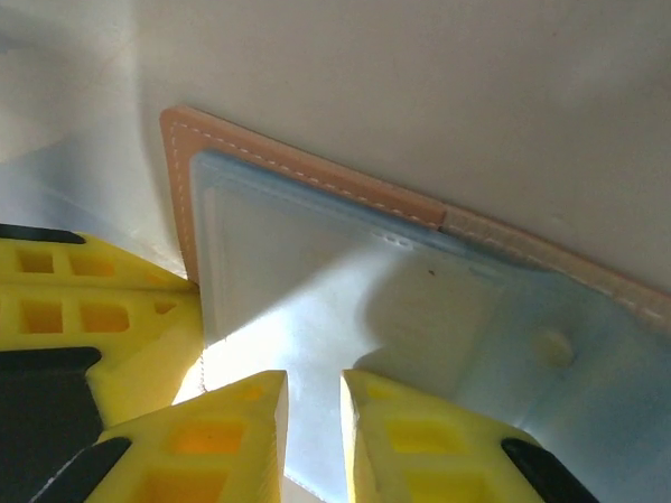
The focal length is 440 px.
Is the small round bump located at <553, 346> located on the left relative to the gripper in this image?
no
